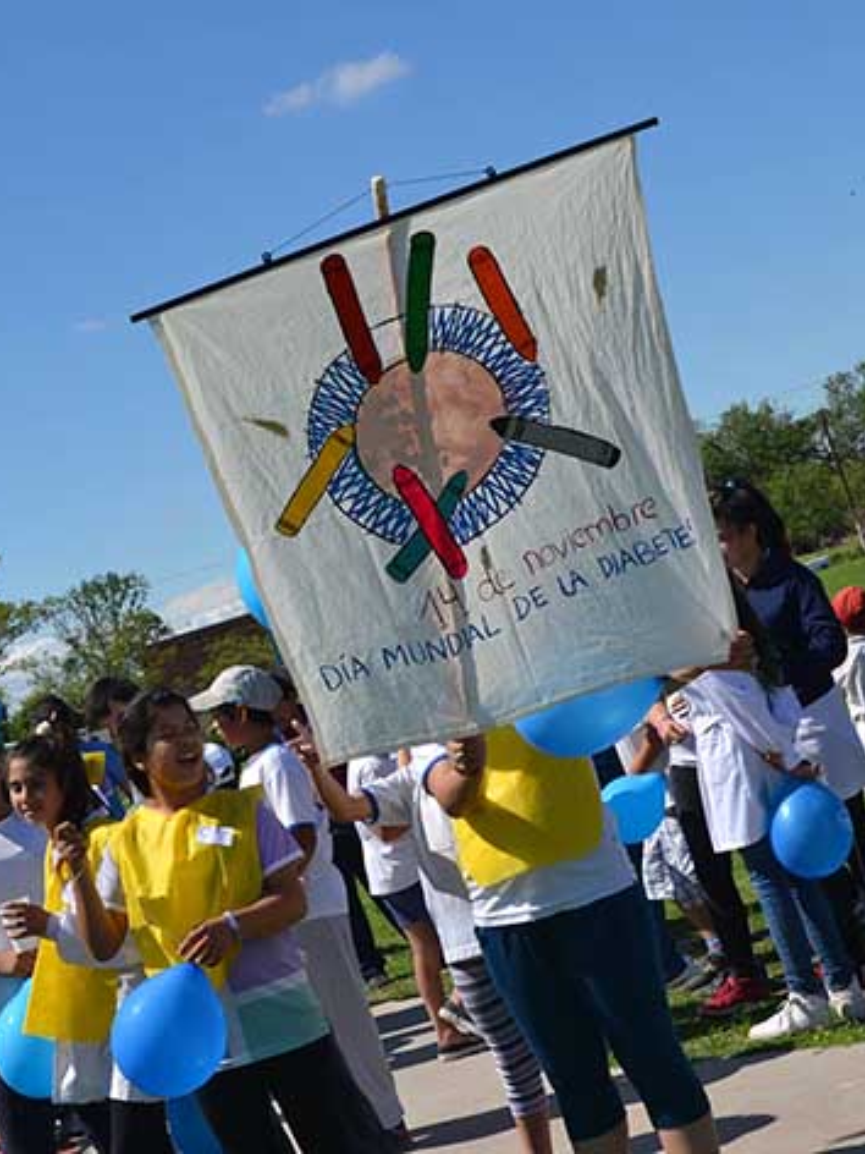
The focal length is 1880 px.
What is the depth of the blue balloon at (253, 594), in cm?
657.8
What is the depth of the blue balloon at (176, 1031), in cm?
485.2
